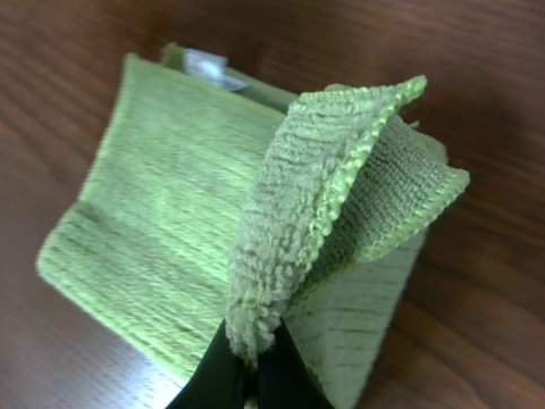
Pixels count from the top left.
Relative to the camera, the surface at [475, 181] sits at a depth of 0.18m.
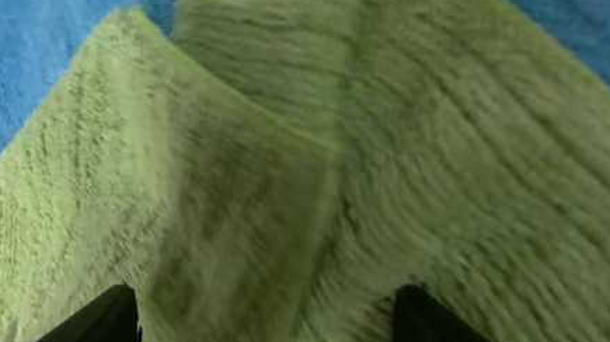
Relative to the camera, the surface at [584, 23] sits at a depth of 0.08m.
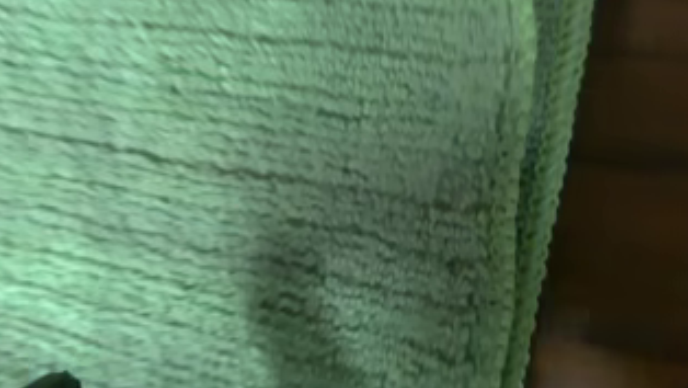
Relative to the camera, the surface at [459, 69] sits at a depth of 0.12m.
